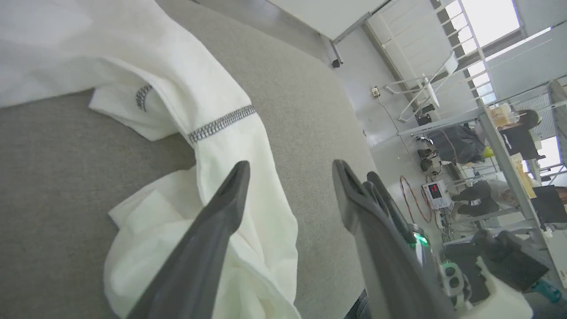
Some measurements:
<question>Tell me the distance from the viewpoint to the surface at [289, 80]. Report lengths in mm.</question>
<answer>approx. 382 millimeters</answer>
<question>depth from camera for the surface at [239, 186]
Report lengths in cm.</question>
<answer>approx. 9.6 centimeters</answer>
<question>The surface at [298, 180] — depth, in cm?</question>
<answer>approx. 29.6 centimeters</answer>
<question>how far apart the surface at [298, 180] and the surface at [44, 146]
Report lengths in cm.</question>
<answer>approx. 24.3 centimeters</answer>
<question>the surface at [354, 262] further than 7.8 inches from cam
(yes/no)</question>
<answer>yes</answer>
